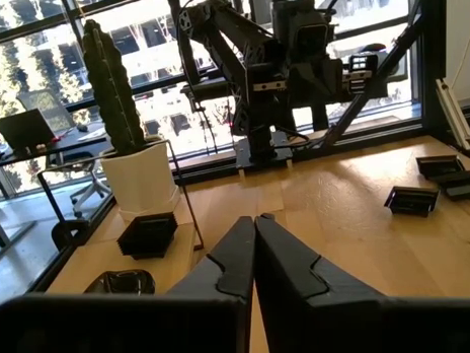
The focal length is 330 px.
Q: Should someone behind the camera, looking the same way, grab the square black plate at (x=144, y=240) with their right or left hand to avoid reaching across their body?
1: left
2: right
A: 1: left
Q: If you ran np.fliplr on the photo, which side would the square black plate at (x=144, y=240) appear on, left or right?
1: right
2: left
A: 1: right
